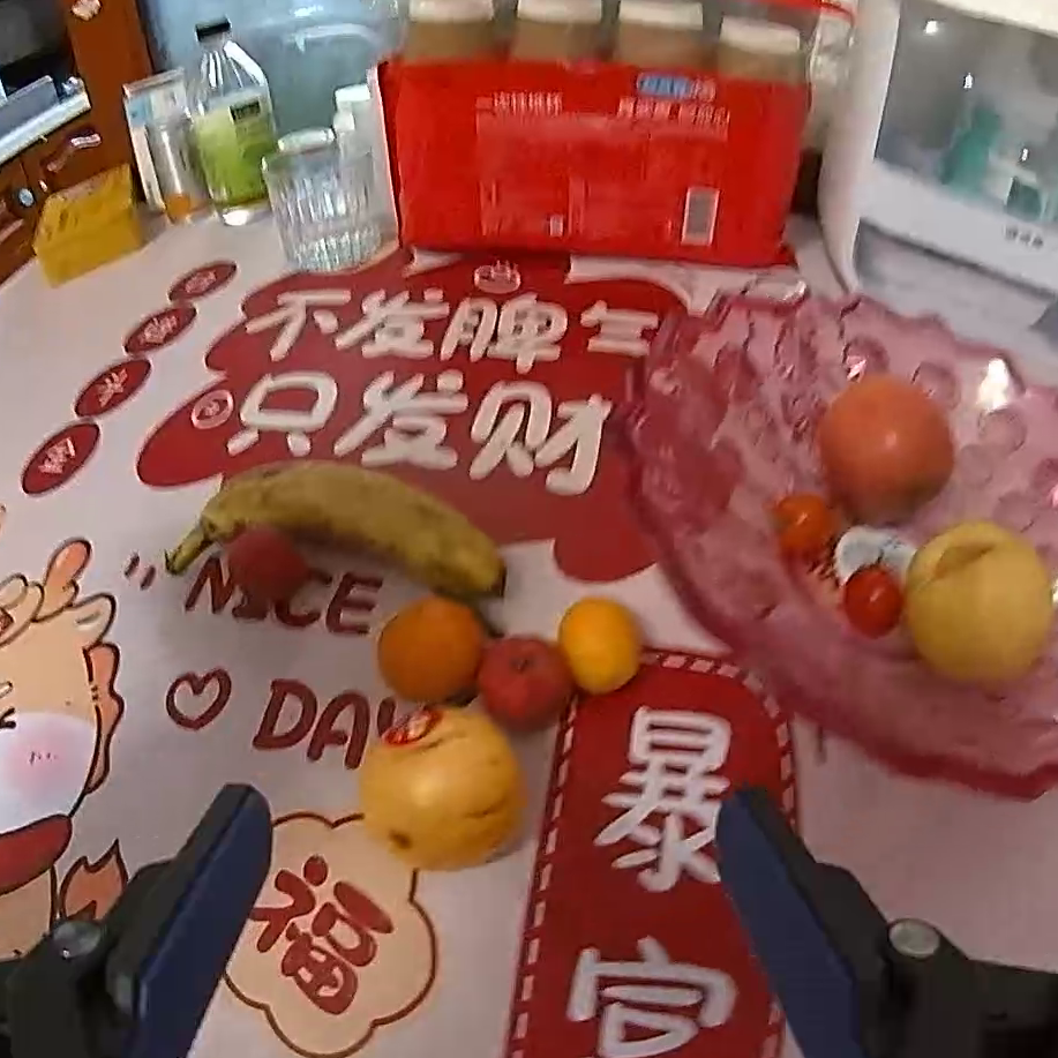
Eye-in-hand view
Question: Would the small red apple at pixel (526, 680) make it through a 2 cm-wide passage? Return a boolean.
Answer: False

Question: What's the as-the-crow-flies distance from the yellow box at pixel (90, 227) to the round worktop at pixel (1011, 920)?
Answer: Around 80.4 cm

Question: Does the small mandarin at pixel (601, 645) measure wider than 1.3 cm across? Return a boolean.
Answer: True

Question: Which of the yellow pear at pixel (445, 789) or the banana at pixel (353, 524) is the shorter distance from the camera?
Answer: The yellow pear

Question: In this picture, how far from the camera is the yellow apple at pixel (978, 599)?
Answer: Around 21.8 cm

